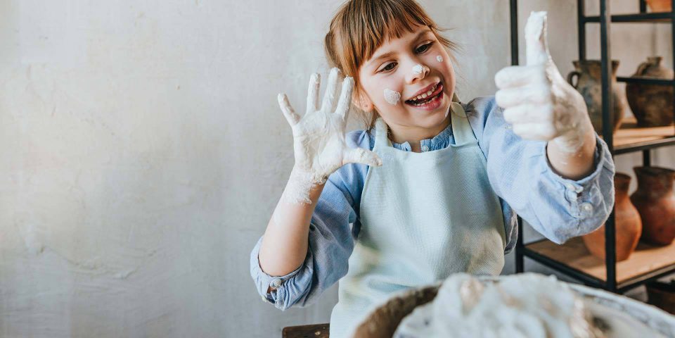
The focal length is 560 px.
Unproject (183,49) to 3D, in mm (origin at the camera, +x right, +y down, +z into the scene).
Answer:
(-413, -321, 1500)

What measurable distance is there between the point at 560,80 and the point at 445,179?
38cm

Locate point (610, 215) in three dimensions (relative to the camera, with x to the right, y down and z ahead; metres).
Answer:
(0.78, 0.13, 1.60)

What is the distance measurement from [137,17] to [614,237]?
1.45 meters

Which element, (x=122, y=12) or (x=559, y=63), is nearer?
(x=122, y=12)

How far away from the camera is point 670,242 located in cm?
185

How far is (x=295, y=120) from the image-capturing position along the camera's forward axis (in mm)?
824

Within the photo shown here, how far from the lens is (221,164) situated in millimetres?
1577

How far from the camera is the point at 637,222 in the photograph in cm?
173

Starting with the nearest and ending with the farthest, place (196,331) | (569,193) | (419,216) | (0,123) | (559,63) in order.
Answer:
(569,193) → (419,216) → (0,123) → (196,331) → (559,63)

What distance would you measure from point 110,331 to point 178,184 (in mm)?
449

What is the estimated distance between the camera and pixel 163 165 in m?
1.52

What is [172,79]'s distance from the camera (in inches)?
59.0

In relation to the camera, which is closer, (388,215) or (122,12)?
(388,215)

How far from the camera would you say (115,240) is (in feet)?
4.96

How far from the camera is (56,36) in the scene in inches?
55.1

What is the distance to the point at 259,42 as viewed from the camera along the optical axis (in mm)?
1558

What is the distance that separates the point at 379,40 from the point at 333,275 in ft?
1.32

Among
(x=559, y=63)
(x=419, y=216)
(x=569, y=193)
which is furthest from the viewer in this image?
(x=559, y=63)

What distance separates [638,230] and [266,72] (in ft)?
4.06

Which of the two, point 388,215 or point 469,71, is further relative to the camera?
point 469,71

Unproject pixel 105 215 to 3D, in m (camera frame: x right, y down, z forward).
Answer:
(-0.62, 0.12, 1.49)

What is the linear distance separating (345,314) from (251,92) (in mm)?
775
